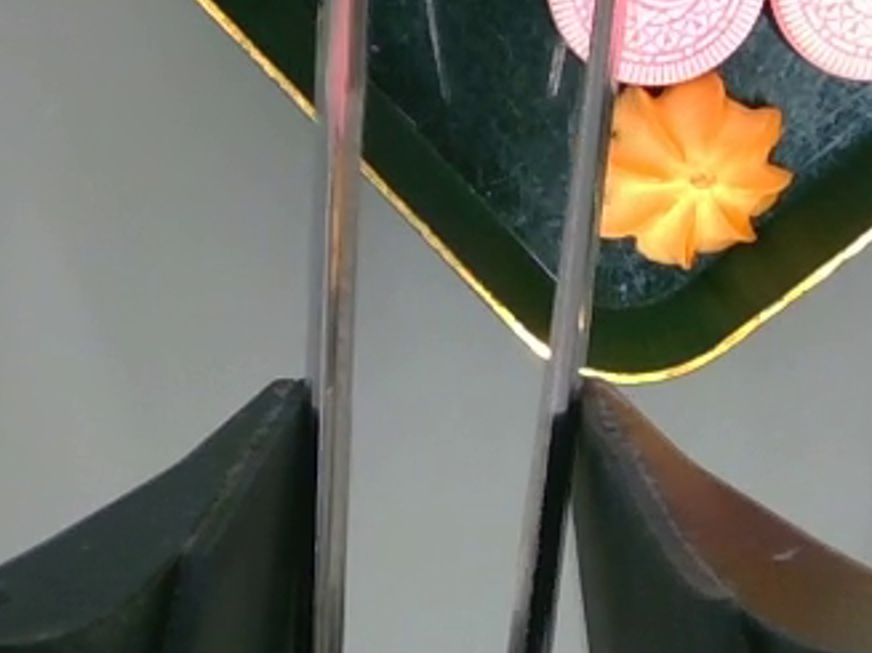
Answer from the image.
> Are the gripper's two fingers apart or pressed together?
Apart
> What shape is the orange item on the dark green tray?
It is shaped like a flower with pointed petals.
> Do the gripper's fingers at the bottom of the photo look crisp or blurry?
Blurry
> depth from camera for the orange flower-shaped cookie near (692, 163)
In camera coordinates, the orange flower-shaped cookie near (692, 163) has a depth of 21.8 centimeters.
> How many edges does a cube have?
Twelve edges
